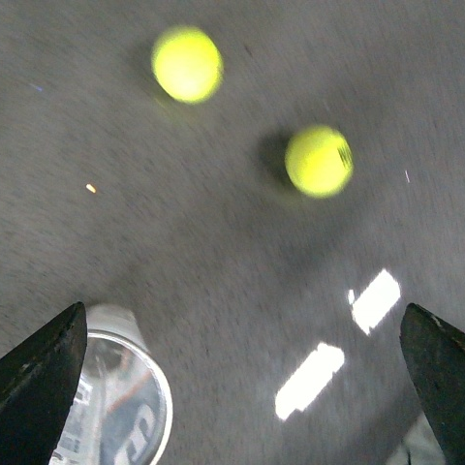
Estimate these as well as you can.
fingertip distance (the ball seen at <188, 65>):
352 millimetres.
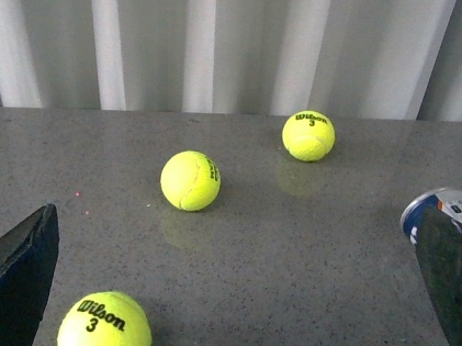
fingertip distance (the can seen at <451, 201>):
405 millimetres.
